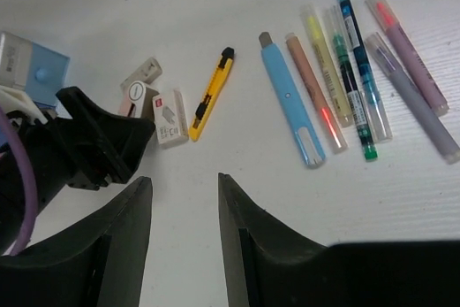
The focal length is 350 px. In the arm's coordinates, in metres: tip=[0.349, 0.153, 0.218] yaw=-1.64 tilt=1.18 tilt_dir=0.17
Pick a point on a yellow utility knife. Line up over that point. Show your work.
Yellow utility knife: pixel (217, 81)
Spot straight below the gripper: (300, 202)
Gap right in the picture ~ -0.073 m
Gap up in the picture ~ 0.126 m
Picture right, in the arm's axes = (cos(yaw), sin(yaw)) = (cos(-1.64), sin(-1.64)) = (-0.069, -0.998)
Picture up, in the arm's axes = (-sin(yaw), cos(yaw)) = (0.998, -0.069)
Move = gap right * picture right + gap up * picture up = -0.073 * (-0.069, -0.998) + 0.126 * (0.998, -0.069) = (0.131, 0.064) m
Target = tip + move = (0.349, 0.153) + (0.131, 0.064) = (0.480, 0.217) m
Length of the move = sqrt(0.131**2 + 0.064**2) = 0.146 m
Lined up to begin with (within 0.02 m)? 0.146 >= 0.02, so no
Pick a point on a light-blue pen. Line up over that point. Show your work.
Light-blue pen: pixel (305, 137)
Spot straight below the gripper: (300, 202)
Gap right in the picture ~ 0.012 m
Gap up in the picture ~ 0.055 m
Picture right, in the arm's axes = (cos(yaw), sin(yaw)) = (cos(-1.64), sin(-1.64)) = (-0.069, -0.998)
Picture up, in the arm's axes = (-sin(yaw), cos(yaw)) = (0.998, -0.069)
Move = gap right * picture right + gap up * picture up = 0.012 * (-0.069, -0.998) + 0.055 * (0.998, -0.069) = (0.054, -0.016) m
Target = tip + move = (0.349, 0.153) + (0.054, -0.016) = (0.403, 0.137) m
Length of the move = sqrt(0.054**2 + (-0.016)**2) = 0.056 m
Lined up to begin with (within 0.02 m)? 0.056 >= 0.02, so no
